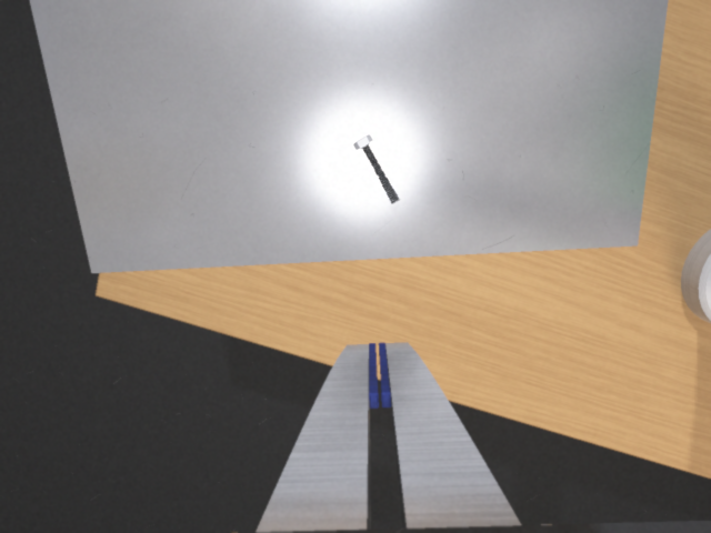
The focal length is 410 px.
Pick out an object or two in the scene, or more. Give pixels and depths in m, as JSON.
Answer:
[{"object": "bolt", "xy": [377, 167], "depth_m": 0.292}]

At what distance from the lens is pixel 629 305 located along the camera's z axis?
1.072 ft

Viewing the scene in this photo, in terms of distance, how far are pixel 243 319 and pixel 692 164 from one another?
0.355m

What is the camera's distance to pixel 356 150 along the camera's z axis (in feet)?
0.957

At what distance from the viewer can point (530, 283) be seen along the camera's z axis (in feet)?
1.059

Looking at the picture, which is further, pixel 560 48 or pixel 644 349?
pixel 644 349

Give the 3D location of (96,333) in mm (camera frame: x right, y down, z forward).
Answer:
(-632, 164, 1008)

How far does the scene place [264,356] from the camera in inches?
40.15

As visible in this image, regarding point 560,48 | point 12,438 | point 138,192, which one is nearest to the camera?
point 560,48

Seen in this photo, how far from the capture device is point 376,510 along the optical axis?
1.136m

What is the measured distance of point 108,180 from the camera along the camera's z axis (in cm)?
30.5

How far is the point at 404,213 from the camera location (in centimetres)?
30.9

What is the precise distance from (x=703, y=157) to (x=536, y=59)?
14.3 cm

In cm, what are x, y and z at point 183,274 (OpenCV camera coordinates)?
(-13.4, 0.7, 32.4)

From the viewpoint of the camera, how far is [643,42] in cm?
27.8

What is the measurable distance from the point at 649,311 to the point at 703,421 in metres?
0.119

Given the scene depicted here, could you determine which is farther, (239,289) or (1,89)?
(1,89)
